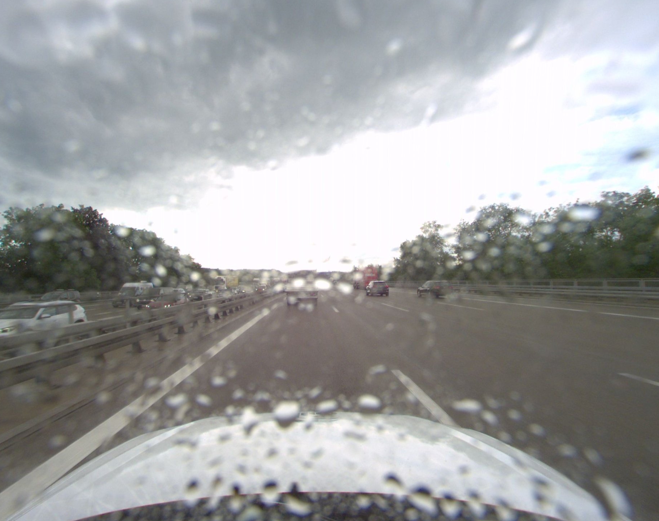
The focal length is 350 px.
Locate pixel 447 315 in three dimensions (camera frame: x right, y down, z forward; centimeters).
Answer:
(491, 234, 1513)

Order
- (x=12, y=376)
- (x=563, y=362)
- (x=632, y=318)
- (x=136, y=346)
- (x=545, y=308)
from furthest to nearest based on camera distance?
(x=545, y=308), (x=632, y=318), (x=136, y=346), (x=563, y=362), (x=12, y=376)

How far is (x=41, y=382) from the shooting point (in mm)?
4480

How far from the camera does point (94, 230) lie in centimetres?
6066

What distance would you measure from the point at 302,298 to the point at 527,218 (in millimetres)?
54681

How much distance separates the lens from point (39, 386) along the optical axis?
4438mm

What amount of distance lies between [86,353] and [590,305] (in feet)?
74.8

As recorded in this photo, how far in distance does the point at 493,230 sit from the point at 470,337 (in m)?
78.2

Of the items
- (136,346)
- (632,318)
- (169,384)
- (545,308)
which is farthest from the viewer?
(545,308)

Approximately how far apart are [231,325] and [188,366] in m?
6.06

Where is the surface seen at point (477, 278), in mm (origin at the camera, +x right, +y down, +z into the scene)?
(18359, 2323, 45444)

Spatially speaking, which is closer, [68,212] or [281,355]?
[281,355]

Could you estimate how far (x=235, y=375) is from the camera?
5709mm

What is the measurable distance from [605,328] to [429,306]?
31.9ft

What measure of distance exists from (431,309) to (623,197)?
2259cm

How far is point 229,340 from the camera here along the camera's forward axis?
905cm

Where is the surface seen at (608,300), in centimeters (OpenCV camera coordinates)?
(1642, 238, 2201)

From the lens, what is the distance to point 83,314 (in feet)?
45.2

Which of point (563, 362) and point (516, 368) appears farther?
point (563, 362)

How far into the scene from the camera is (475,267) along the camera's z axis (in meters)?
53.5

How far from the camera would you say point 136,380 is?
5.29 metres

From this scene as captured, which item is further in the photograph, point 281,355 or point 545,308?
point 545,308

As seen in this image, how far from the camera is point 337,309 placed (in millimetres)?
18733
